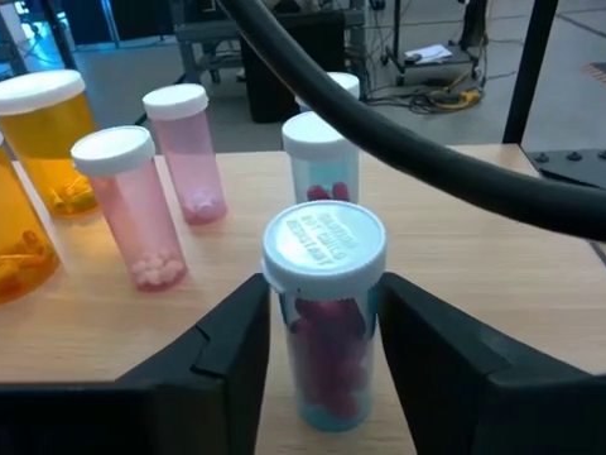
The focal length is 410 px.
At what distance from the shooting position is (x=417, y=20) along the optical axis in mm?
3841

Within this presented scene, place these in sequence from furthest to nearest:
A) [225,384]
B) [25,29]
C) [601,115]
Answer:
[25,29] > [601,115] > [225,384]

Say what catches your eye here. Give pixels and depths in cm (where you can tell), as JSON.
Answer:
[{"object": "black cable", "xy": [457, 169]}, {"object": "small bottle", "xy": [325, 317], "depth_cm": 8.9}, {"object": "shelf", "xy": [549, 303], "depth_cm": 14.3}]

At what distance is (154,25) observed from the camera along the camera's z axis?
425.1 centimetres

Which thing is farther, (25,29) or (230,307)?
(25,29)

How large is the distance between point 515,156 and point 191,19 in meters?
2.937

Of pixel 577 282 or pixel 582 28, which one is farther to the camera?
pixel 582 28

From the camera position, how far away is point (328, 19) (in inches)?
87.75

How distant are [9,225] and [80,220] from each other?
54 mm

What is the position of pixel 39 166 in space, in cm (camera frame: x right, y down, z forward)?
(-13.0, -3.0, 19.9)

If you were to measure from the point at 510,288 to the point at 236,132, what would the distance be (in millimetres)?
2490

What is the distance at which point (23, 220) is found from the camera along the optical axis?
165 millimetres

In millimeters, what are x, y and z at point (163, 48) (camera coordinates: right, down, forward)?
(-1536, -1966, 4462)

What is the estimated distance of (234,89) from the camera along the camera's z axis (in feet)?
10.419

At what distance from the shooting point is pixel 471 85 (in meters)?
2.766

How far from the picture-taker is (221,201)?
20.4 cm

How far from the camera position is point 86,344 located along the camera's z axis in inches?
5.73

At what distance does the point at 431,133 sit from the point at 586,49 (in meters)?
1.889
